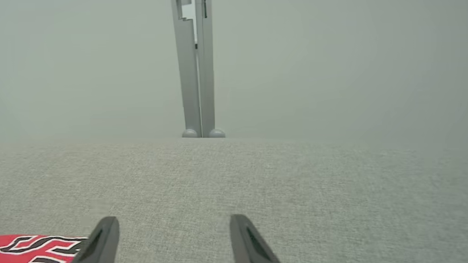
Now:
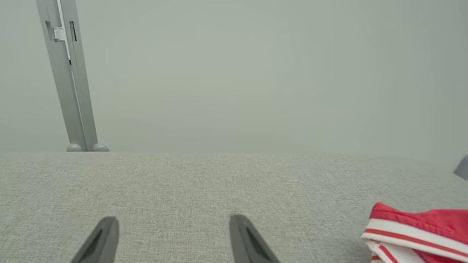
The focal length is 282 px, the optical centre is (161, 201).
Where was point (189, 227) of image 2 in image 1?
[405, 242]
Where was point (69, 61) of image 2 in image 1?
[195, 45]
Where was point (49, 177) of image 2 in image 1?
[199, 166]
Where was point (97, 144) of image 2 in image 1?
[214, 130]
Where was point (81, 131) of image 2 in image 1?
[198, 116]
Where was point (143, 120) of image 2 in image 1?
[270, 103]
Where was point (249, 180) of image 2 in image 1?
[464, 181]
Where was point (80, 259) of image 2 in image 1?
on the gripper
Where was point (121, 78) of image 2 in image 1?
[251, 56]
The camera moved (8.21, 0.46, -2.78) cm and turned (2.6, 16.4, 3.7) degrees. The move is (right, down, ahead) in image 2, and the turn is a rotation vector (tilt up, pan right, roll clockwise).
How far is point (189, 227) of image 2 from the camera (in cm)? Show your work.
In image 1: (405, 242)
Lens distortion: too large to triangulate
Depth by eye ≈ 25.1 cm
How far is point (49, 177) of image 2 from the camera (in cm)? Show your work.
In image 1: (199, 166)
Lens distortion: small
Corrected for the turn = (199, 166) rotated by (-2.6, -16.4, -3.7) degrees = (116, 179)
Shift in x = 116 - 49 = 67 px
Pixels from centre = 116 - 161 = -45 px
Depth = (focal length * move right - pixels from centre * move ahead) / shift = (282 * 8.21 - (-45) * (-2.78)) / 67 = (2315.22 - 125.1) / 67 = 2190.12 / 67 = 32.7 cm
